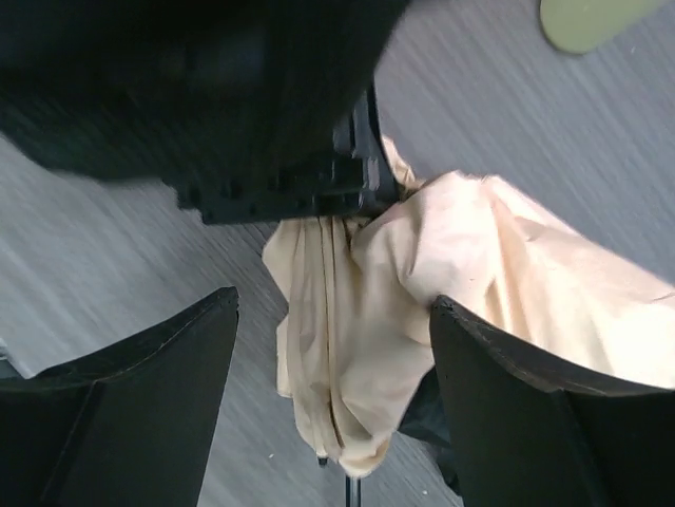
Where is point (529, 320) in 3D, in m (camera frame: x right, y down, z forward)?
(0.082, 0.029, 0.177)

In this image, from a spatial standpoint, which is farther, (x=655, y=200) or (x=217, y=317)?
(x=655, y=200)

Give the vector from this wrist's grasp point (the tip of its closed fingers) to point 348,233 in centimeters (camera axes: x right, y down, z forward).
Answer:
(0.7, -2.6, 2.4)

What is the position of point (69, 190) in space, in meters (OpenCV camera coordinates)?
(-0.133, -0.031, 0.202)

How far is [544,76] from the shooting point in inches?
11.08

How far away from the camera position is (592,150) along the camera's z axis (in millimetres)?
286

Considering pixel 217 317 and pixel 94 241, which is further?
pixel 94 241

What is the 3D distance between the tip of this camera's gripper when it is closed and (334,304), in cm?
1.5

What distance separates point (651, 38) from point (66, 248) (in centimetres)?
41.6

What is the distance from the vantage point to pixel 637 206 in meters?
0.292

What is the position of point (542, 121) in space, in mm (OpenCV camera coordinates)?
(138, -89, 278)

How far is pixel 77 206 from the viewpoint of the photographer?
0.202 m

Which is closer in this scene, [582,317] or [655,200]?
[582,317]

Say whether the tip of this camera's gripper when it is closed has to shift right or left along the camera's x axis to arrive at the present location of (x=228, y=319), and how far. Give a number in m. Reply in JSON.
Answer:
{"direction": "left", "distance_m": 0.035}

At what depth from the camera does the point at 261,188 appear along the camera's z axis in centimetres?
13.3

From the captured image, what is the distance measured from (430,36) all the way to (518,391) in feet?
0.818

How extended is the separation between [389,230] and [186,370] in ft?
0.290

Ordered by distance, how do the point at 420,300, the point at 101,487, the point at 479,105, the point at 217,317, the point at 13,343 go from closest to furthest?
the point at 101,487 → the point at 217,317 → the point at 420,300 → the point at 13,343 → the point at 479,105

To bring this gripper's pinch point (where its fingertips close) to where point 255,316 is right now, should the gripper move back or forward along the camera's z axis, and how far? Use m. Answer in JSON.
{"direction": "forward", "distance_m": 0.070}

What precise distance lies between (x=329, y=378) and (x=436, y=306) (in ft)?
0.171

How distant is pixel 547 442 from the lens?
65mm

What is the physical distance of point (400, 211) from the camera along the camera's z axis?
0.166 meters

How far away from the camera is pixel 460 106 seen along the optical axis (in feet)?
0.862

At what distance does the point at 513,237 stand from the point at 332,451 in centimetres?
12.0

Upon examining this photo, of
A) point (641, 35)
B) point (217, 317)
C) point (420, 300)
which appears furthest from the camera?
point (641, 35)

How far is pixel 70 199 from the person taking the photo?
202 mm

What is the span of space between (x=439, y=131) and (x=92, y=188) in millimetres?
198
